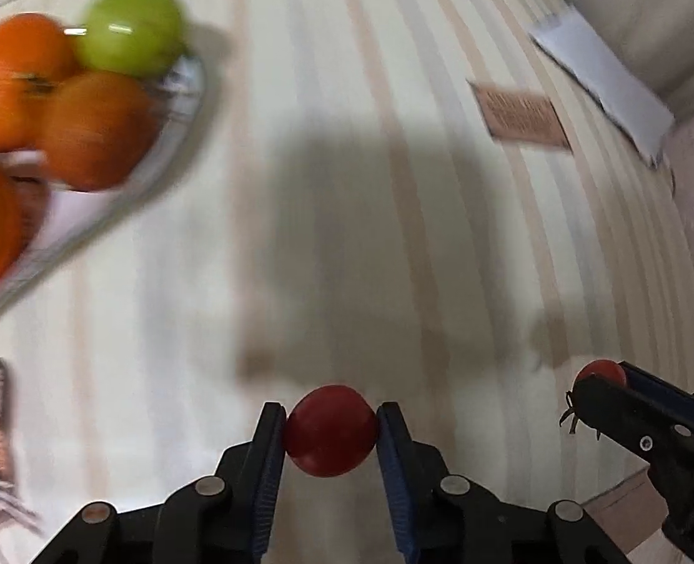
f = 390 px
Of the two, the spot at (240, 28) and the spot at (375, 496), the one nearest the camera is the spot at (375, 496).
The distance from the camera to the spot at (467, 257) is 19.1 cm.
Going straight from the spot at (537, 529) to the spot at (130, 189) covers 18.8 cm.
